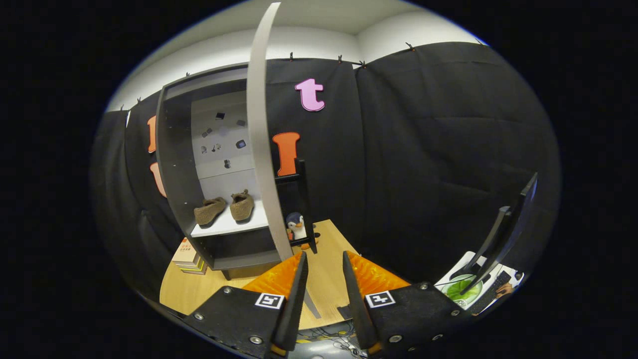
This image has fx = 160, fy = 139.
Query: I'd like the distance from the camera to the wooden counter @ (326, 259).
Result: About 0.697 meters
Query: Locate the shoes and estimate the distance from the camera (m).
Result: (242, 208), 0.507 meters
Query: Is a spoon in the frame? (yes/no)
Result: No
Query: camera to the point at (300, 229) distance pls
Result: About 0.796 meters
